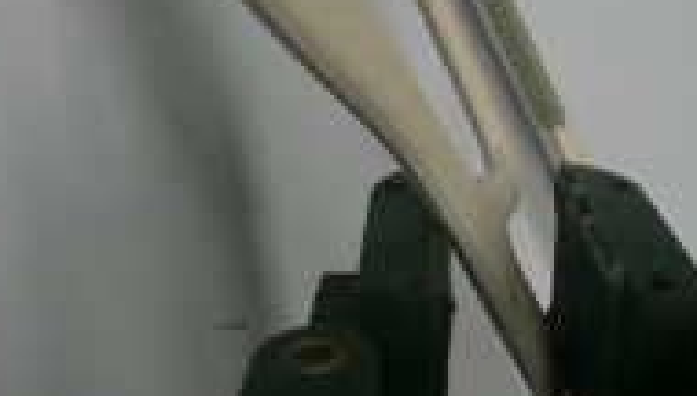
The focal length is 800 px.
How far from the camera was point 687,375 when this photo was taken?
76 millimetres

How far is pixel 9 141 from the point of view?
0.421 ft

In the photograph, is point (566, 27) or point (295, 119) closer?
point (295, 119)

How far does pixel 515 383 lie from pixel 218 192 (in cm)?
7.0

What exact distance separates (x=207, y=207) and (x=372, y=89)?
65 mm

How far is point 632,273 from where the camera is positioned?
77 millimetres

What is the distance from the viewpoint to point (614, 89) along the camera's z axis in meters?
0.183

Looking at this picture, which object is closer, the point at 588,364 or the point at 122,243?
the point at 588,364

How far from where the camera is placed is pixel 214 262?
5.42 inches

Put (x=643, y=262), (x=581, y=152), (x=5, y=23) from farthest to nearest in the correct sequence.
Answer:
1. (x=581, y=152)
2. (x=5, y=23)
3. (x=643, y=262)

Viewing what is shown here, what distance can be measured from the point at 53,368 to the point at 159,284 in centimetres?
2.0

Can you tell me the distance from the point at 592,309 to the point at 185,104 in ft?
0.272

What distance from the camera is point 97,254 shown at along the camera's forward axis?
0.130 m

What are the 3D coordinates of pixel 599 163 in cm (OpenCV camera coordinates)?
(5.7, -0.8, 17.7)

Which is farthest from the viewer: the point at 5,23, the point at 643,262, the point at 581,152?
the point at 581,152

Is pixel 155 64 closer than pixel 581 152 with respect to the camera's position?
Yes

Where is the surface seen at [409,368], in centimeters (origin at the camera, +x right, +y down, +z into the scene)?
(0.6, 1.7, 7.8)

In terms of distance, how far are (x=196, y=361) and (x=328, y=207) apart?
3.6 centimetres

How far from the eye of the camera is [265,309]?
140 millimetres

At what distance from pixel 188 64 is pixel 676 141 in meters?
0.118

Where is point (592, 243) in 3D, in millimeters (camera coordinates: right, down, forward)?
(27, 5, 86)

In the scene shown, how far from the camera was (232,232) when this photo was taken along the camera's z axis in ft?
0.459

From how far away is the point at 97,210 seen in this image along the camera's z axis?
0.431ft
